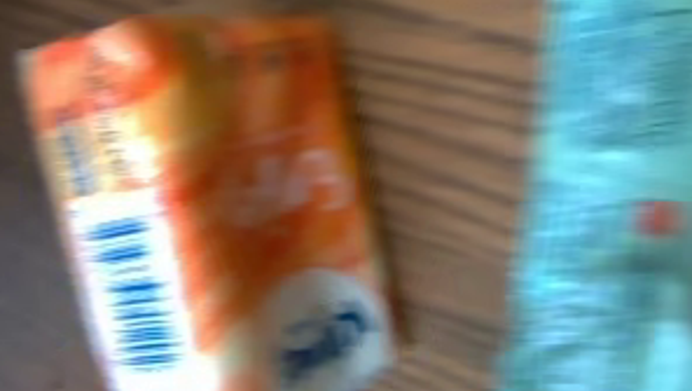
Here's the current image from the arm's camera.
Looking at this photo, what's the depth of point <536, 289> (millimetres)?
About 118 millimetres.

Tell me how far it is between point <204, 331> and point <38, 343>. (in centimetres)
It's about 15.4 centimetres.

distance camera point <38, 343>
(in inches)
Close to 10.3 inches.

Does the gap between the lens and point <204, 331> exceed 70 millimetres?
Yes.

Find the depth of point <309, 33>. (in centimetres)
Maybe 15.5 centimetres.

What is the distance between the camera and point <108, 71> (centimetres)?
Close to 12.5 centimetres.

